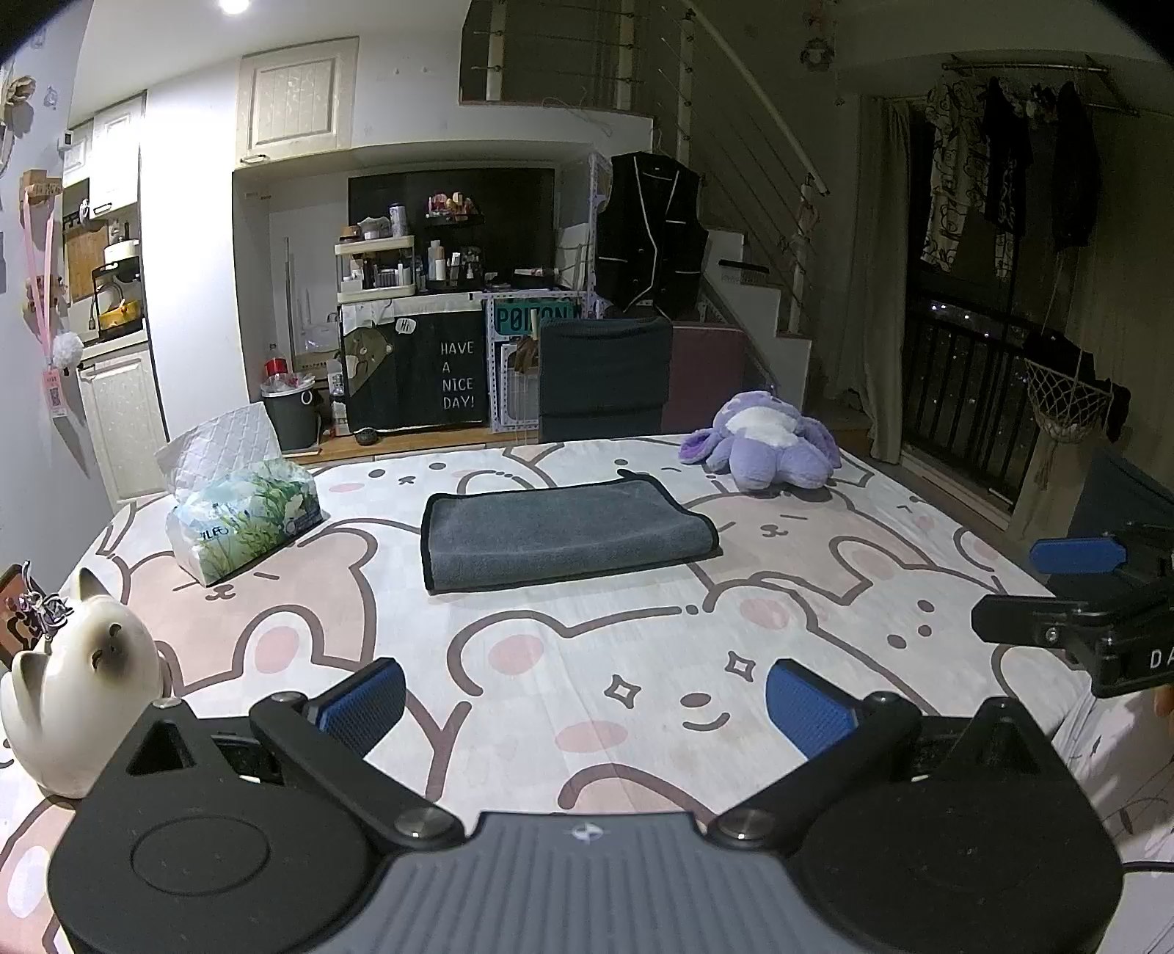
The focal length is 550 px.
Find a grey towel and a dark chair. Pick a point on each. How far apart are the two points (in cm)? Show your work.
Grey towel: at (561, 531), depth ≈ 58.7 cm
Dark chair: at (606, 374), depth ≈ 143.7 cm
Gap across the image ≈ 43.8 cm
Depth gap = 143.7 − 58.7 = 85.0 cm
Total distance = √(gap across the image² + depth gap²) = √(43.8² + 85.0²) = 95.6 cm
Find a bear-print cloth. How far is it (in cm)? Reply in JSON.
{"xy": [587, 660], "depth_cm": 43.3}
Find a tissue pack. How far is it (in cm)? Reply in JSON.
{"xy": [243, 514], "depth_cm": 49.9}
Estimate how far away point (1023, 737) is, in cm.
6.7
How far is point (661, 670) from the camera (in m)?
0.427
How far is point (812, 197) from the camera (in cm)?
212.6
